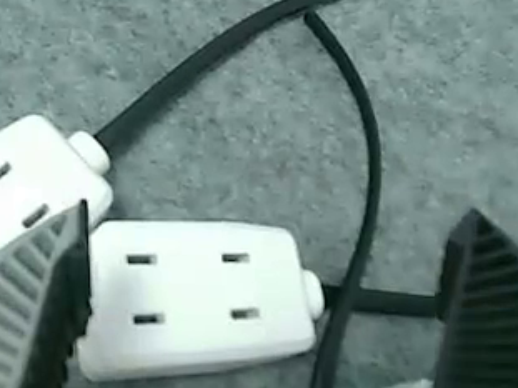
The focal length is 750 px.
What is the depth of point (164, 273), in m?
0.155
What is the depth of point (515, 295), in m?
0.100
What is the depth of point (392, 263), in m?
0.196
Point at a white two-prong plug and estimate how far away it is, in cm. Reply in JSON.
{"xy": [189, 295], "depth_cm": 15.5}
